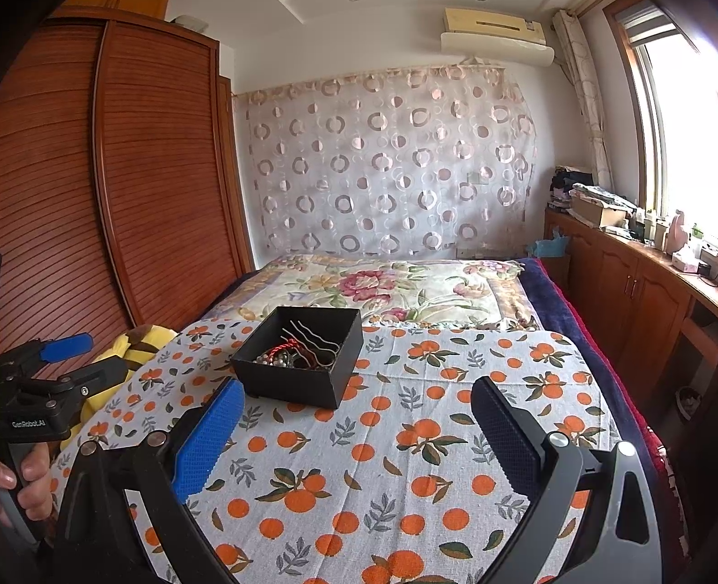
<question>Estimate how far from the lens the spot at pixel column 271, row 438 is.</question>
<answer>roughly 25.2 cm</answer>
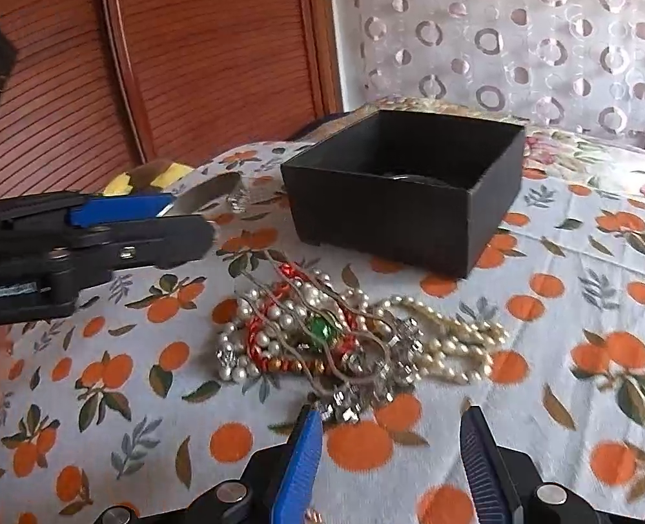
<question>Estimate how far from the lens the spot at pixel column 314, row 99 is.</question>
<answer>roughly 136.5 cm</answer>
